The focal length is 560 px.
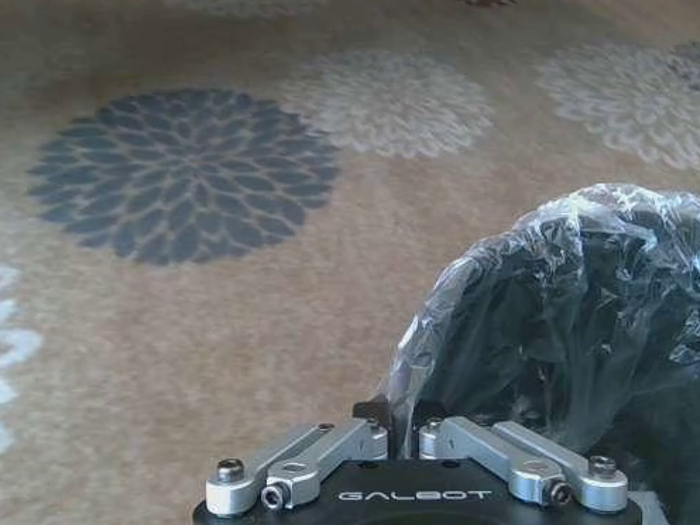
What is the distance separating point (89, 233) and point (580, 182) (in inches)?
24.94

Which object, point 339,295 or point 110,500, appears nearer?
point 110,500

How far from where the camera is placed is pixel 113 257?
0.60m

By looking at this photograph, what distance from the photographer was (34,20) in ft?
3.19

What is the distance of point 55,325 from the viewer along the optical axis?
0.54 m

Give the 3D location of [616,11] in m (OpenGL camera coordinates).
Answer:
(0.610, 0.574, -1.273)

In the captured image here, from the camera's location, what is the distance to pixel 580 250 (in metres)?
0.22

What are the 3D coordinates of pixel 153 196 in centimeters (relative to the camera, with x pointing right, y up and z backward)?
(-23.5, 7.8, -67.8)

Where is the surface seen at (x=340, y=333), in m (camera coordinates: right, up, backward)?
(-0.009, -0.072, -0.556)

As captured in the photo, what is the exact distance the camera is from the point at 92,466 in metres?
0.44

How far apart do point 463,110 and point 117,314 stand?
60.4 centimetres

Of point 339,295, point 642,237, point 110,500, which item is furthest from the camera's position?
point 339,295

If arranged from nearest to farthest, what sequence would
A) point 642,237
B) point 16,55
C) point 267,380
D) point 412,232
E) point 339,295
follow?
point 642,237 < point 267,380 < point 339,295 < point 412,232 < point 16,55

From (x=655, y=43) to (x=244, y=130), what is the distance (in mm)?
919

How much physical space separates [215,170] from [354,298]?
27.3cm

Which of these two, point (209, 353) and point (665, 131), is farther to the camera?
point (665, 131)

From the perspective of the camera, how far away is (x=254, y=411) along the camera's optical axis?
0.49 m

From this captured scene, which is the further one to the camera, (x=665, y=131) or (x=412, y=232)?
(x=665, y=131)

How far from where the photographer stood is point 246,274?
0.60 m

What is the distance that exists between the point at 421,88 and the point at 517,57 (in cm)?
24.9

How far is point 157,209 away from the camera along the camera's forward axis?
66.3cm

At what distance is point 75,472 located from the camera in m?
0.44

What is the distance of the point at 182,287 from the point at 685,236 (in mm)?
477
